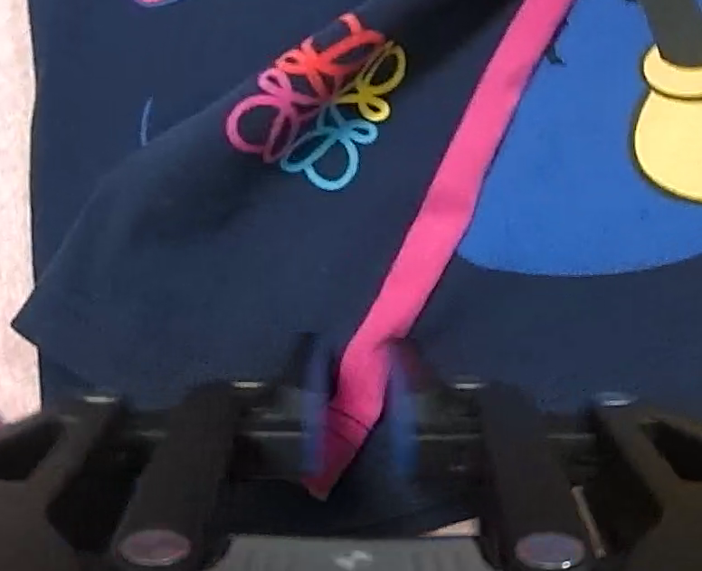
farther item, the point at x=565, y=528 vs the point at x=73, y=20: The point at x=73, y=20.
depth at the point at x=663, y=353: 162mm.
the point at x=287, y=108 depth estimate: 165mm.
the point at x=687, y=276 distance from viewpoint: 164mm.
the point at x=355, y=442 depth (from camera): 156mm.
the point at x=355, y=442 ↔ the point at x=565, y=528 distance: 93mm.
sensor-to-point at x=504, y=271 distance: 168mm.
